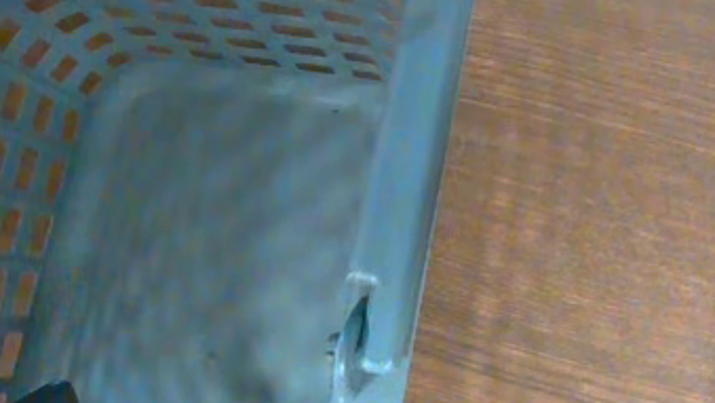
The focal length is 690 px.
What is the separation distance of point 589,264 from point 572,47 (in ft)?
0.465

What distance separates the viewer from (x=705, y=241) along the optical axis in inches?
15.53

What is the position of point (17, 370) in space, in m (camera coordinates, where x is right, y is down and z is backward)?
(-0.200, 0.100, -0.432)

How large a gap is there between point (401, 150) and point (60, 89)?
1.109 ft

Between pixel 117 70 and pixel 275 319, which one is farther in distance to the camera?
pixel 117 70

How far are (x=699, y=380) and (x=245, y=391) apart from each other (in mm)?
263

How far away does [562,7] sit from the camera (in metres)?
0.439

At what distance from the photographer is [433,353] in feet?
1.388

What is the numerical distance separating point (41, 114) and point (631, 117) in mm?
357

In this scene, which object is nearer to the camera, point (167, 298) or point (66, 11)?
point (66, 11)

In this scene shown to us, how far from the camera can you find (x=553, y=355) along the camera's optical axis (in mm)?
406

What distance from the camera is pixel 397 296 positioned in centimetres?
14.1

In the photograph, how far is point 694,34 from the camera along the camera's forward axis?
1.362ft

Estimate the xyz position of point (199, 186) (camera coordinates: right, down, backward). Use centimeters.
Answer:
(-9.5, -1.0, -43.2)

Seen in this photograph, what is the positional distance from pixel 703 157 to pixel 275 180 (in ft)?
0.864

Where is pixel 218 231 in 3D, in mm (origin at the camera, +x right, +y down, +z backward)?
(-82, 17, -425)

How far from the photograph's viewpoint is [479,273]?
0.424 meters

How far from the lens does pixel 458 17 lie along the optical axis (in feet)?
0.494

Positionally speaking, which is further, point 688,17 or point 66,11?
point 688,17

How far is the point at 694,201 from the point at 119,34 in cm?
36.1

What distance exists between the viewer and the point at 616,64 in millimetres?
424
